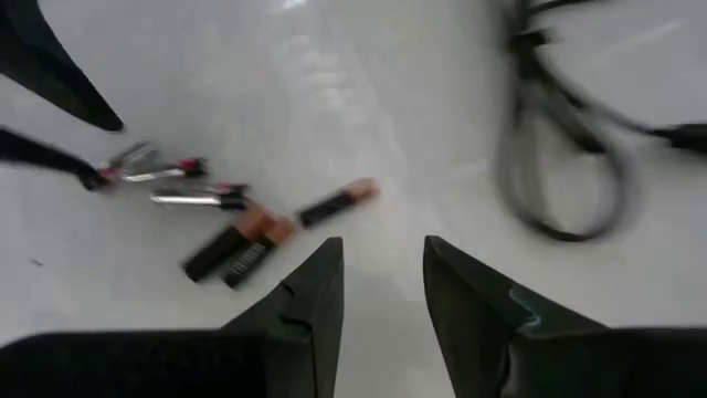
How far is the black-and-copper battery at (337, 201) from me, looking through this camera?
A. 6.5 cm
B. 18.2 cm
C. 10.8 cm
D. 30.7 cm
B

i need the depth for the surface at (618, 127)
A. 19.1 cm
B. 40.2 cm
A

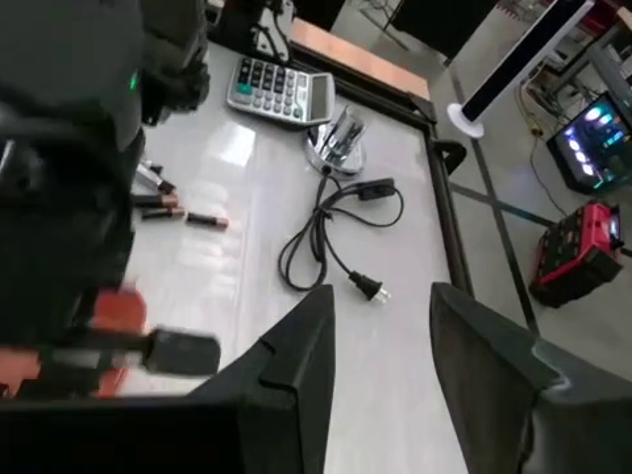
How far is the calculator at (277, 90) from me, looking through this camera?
A. 169.3 cm
B. 61.7 cm
C. 102.2 cm
B

i need the depth for the surface at (219, 77)
A. 174.5 cm
B. 61.1 cm
C. 295.0 cm
D. 103.2 cm
B

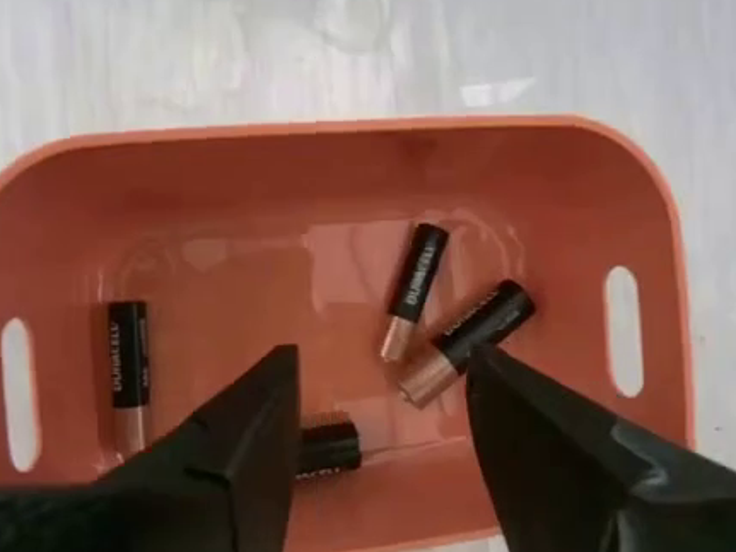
How far is the surface at (147, 289) from me, looking through this camera?
A. 15.6 cm
B. 7.1 cm
A

i need the depth for the surface at (588, 448)
A. 11.0 cm
B. 6.8 cm
B

